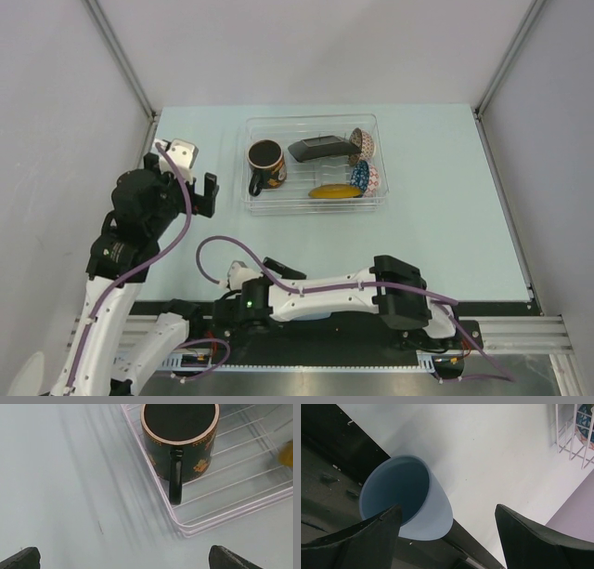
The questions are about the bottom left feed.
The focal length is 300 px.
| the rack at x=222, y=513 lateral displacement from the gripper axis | 15 centimeters right |
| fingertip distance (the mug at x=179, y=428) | 28 centimeters |
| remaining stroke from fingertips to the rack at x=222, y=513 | 21 centimeters |
